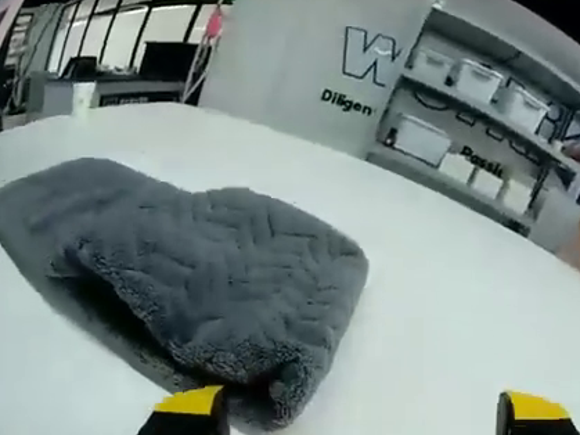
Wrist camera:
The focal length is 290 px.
Input: I'd like to know which is nearer the camera: the point at x=219, y=107 or the point at x=134, y=389.
Output: point at x=134, y=389
Input: How much more distant from the viewpoint is the point at x=424, y=119 than the point at x=461, y=171? Report lengths in cm. Roughly is fine.
Output: 41
Input: is the point at x=456, y=351 behind the point at x=382, y=121 depth-wise
Reply YES or NO.
Output: NO
Input: Is the point at x=341, y=15 more distant from the camera than 400 centimeters? Reply YES or NO.
Output: NO
